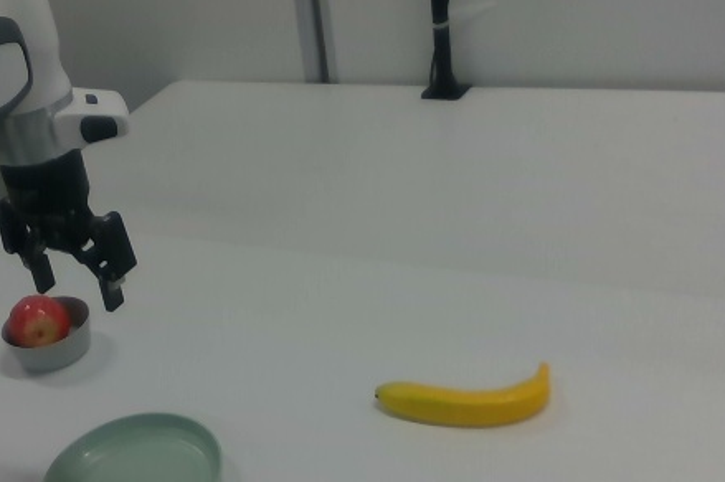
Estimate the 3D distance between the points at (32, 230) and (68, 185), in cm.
7.4
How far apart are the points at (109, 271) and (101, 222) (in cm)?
5.0
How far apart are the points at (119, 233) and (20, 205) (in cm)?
9.3
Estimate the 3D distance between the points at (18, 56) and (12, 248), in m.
0.255
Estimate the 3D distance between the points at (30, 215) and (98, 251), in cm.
7.4
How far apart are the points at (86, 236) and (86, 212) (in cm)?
2.9
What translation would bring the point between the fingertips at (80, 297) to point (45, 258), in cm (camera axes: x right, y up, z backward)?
-3.7, 4.0, -1.0
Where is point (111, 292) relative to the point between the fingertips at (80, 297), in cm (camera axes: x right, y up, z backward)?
3.7, 0.5, 4.4
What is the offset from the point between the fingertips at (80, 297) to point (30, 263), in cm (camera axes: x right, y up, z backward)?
-5.0, 3.5, -0.1
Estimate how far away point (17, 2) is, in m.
0.807
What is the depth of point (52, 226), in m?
0.947
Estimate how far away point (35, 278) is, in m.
1.010
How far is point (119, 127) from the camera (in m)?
0.887
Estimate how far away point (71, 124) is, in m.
0.872
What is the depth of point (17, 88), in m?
0.798
